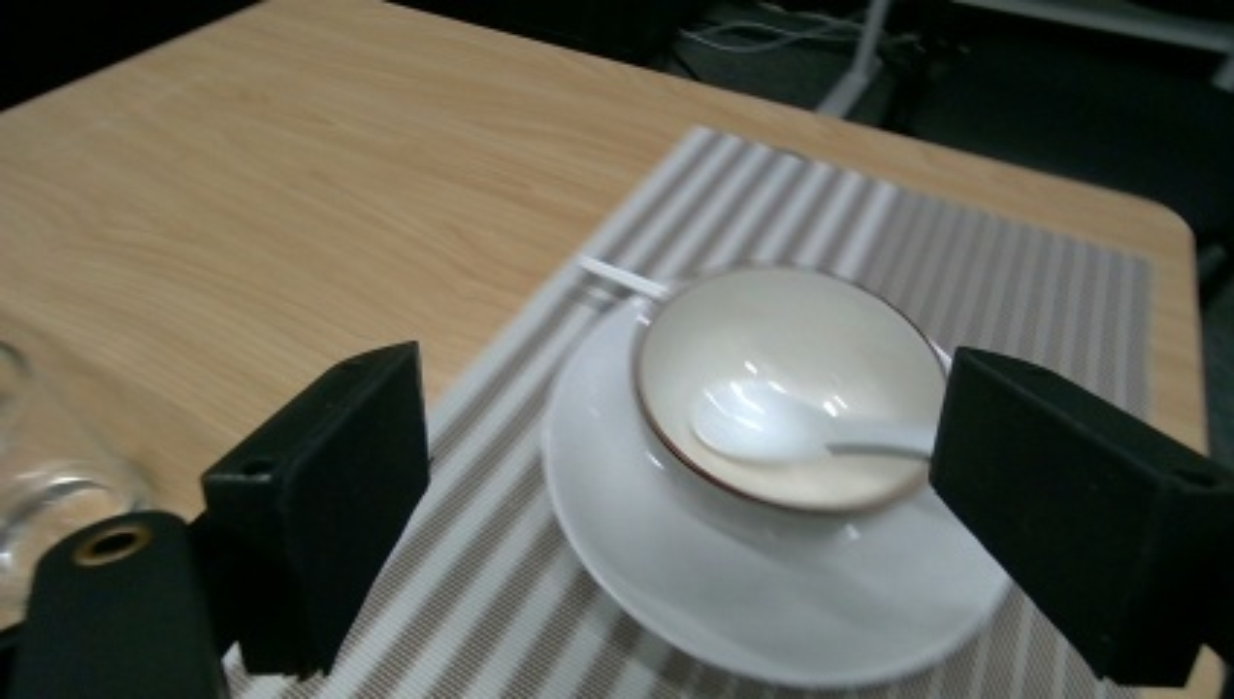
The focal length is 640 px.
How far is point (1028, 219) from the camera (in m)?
0.404
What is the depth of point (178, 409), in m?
0.306
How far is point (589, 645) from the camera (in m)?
0.236
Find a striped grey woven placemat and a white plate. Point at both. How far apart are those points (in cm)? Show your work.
Striped grey woven placemat: at (490, 621), depth ≈ 24.2 cm
White plate: at (810, 601), depth ≈ 24.2 cm
Difference in the image plane ≈ 12.3 cm
Depth difference = 24.2 − 24.2 = 0.0 cm
Distance = √(difference in the image plane² + depth difference²) = √(12.3² + 0.0²) = 12.3 cm
